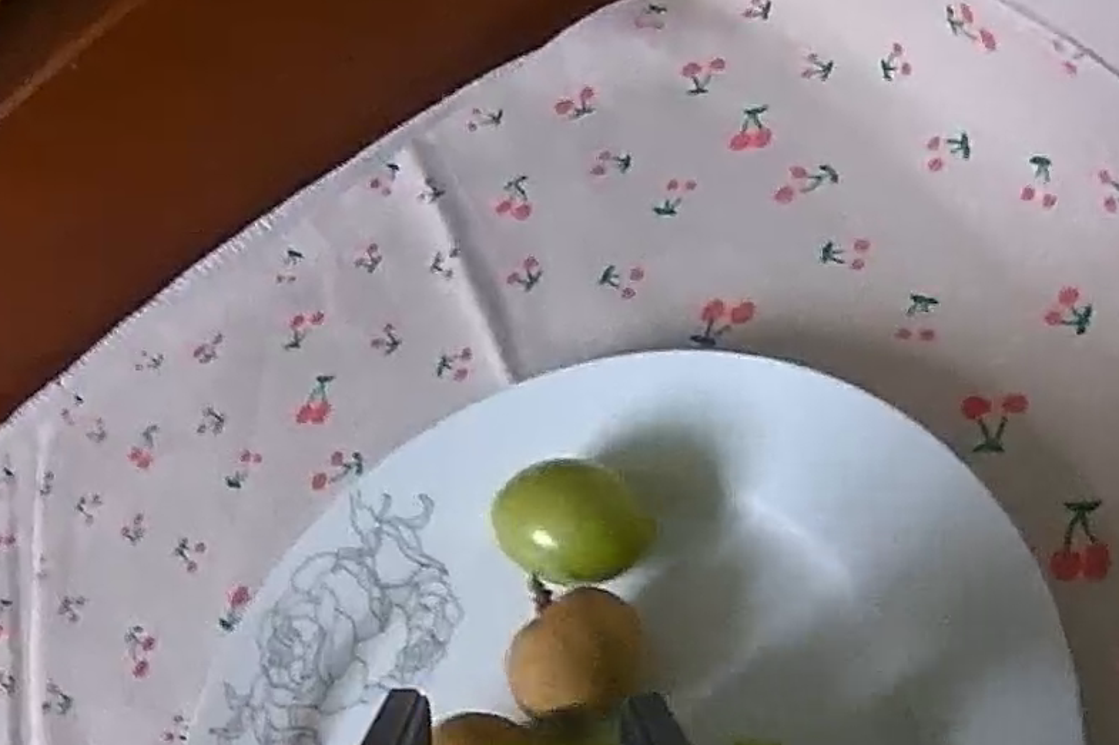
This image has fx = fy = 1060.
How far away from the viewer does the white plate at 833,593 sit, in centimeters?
20.3 centimeters
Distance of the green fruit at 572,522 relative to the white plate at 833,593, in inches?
2.2 inches
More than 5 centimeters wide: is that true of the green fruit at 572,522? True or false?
False
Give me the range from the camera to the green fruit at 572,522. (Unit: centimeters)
21.8 centimeters
